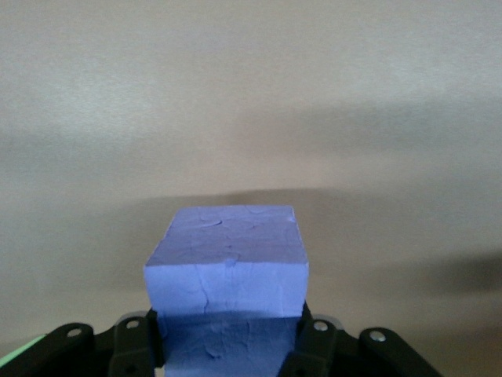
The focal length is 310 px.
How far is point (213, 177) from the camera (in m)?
0.213
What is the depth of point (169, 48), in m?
0.192
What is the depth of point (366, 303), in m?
0.239
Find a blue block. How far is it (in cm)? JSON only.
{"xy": [227, 270], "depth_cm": 10.9}
